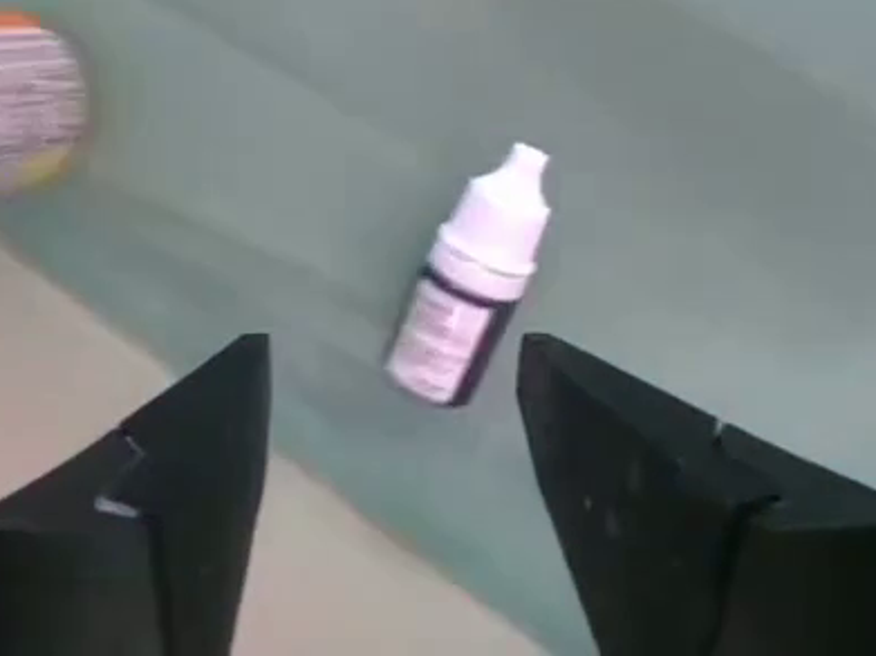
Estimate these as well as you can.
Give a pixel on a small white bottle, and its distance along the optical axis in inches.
column 462, row 283, 5 inches
